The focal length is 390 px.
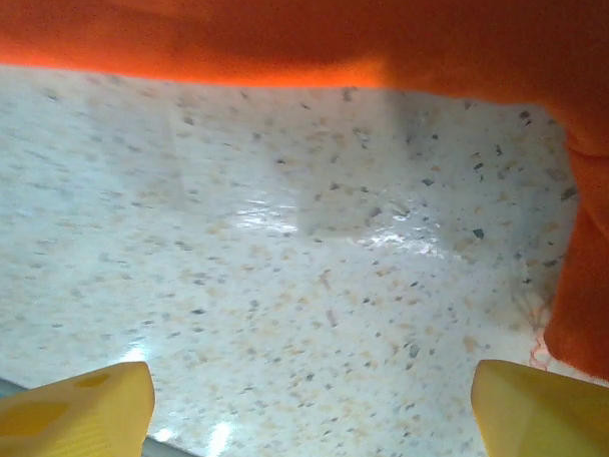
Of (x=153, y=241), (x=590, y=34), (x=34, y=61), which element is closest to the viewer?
(x=590, y=34)

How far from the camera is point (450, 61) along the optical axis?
7.7 cm

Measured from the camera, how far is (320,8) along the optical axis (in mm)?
81

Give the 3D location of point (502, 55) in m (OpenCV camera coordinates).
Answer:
(0.037, -0.033, 0.074)

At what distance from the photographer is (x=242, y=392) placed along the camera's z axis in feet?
0.51

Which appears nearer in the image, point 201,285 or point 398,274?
point 398,274

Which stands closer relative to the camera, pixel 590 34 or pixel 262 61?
pixel 590 34

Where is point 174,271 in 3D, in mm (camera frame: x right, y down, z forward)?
(-47, 15, 141)

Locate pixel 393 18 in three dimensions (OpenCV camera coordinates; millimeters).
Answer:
(17, -41, 77)

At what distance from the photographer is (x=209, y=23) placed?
89 millimetres

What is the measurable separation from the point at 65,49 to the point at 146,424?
99 mm

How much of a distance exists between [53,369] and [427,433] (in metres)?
0.20

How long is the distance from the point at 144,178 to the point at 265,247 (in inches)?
1.83

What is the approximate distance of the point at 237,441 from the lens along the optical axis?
0.17 m

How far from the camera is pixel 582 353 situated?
0.09 meters

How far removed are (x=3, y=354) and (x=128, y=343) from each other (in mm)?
116

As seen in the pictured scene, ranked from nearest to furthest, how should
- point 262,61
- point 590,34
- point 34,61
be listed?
point 590,34, point 262,61, point 34,61

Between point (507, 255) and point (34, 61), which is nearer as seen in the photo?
point (507, 255)

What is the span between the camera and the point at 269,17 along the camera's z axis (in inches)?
3.33

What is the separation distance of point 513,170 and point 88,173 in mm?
132

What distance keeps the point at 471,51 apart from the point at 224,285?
100 mm

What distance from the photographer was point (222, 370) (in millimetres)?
155

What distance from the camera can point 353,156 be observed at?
3.86 inches
